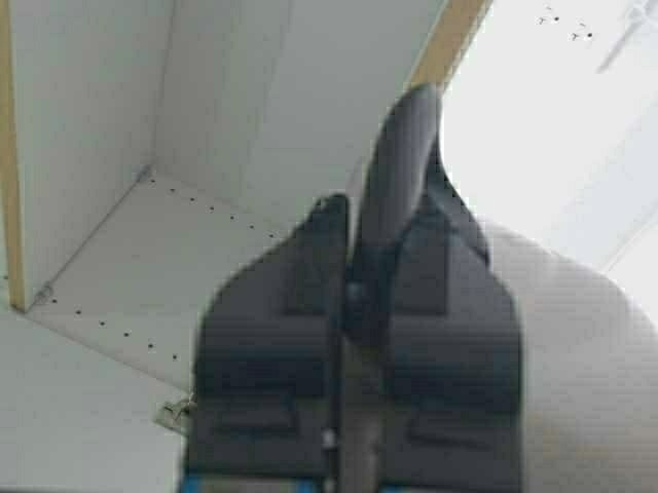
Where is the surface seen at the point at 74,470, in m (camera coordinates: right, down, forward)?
(-0.315, 0.270, 0.733)

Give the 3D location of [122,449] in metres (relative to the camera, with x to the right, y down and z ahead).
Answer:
(-0.274, 0.258, 0.769)

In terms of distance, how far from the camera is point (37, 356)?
2.638 feet

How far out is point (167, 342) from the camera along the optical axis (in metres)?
0.886

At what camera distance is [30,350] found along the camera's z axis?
804 mm

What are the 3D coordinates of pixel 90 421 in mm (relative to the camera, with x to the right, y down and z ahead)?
(-314, 227, 776)

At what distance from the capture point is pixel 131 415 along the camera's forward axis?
798mm

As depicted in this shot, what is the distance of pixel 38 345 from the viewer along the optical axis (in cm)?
81.3

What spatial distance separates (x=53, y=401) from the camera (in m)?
0.776

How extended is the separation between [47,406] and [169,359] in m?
0.156

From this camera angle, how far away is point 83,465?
741mm

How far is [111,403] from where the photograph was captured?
79.9 centimetres

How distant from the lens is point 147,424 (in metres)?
0.797
